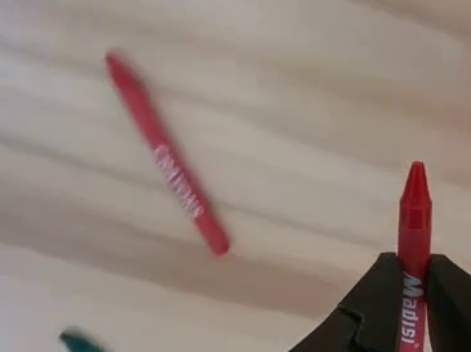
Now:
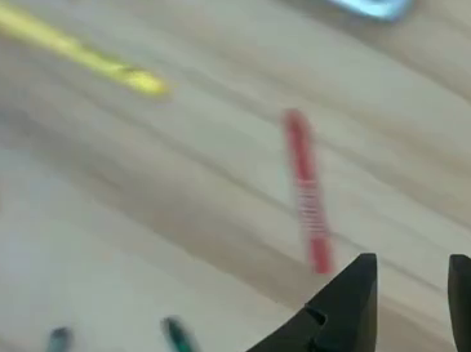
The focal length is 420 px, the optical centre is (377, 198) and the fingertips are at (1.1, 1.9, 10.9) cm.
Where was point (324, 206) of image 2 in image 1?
[194, 171]
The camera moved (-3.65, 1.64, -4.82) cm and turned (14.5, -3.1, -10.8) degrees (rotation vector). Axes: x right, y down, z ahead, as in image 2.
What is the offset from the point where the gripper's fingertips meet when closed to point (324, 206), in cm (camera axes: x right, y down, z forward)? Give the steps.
Match in image 1: (194, 171)
Lens distortion: small
With the camera's turn undone = (194, 171) rotated by (-14.5, 3.1, 10.8) degrees = (218, 246)
Shift in x = 218 − 324 = -106 px
Pixels from centre = 218 − 377 = -159 px
Depth = (focal length × move right − pixels from centre × move ahead) ÷ shift = (420 × (-3.65) − (-159) × (-4.82)) ÷ (-106) = (-1533 − 766.38) ÷ (-106) = -2299.38 ÷ (-106) = 21.7 cm
Right of the camera = (x − centre x) × depth ÷ focal length = (324 − 377) × 21.7 ÷ 420 = -2.7 cm
Down from the camera = (y − centre y) × depth ÷ focal length = (206 − 198) × 21.7 ÷ 420 = 0.4 cm
Offset = (right, down, depth) − fingertips = (-2.7, 0.4, 21.7) − (1.1, 1.9, 10.9) = (-3.8, -1.5, 10.8) cm
Would closing now pinch that exact spot? no
